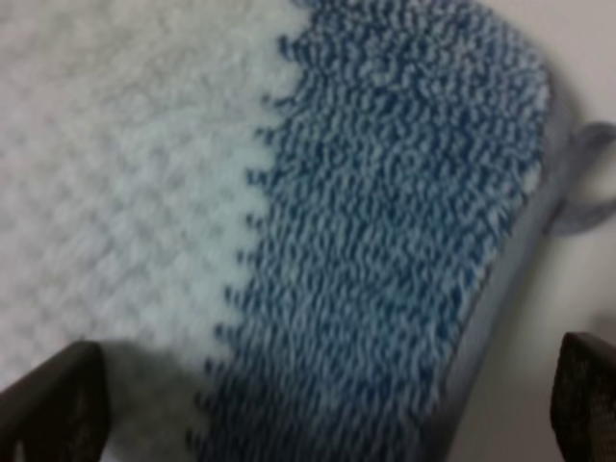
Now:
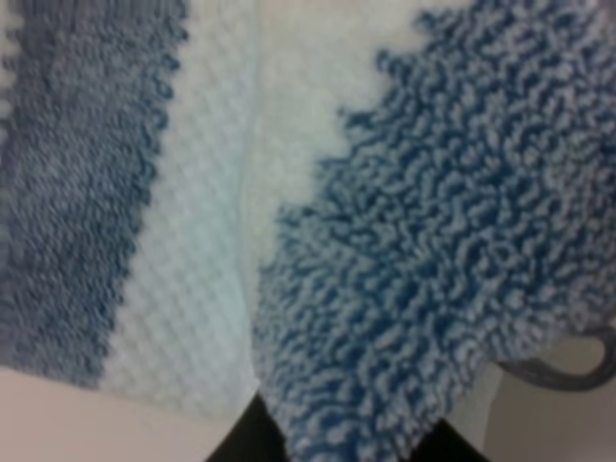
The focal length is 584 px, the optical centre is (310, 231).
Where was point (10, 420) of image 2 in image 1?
out of view
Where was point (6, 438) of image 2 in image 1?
out of view
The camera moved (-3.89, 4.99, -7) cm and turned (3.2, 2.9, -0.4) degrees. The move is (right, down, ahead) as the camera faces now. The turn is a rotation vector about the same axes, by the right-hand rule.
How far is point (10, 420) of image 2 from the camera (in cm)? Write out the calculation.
Same point in image 1: out of view, so can't triangulate
Estimated depth ≈ 22.9 cm
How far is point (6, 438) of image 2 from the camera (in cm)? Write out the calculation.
Same point in image 1: out of view, so can't triangulate
Estimated depth ≈ 23.1 cm
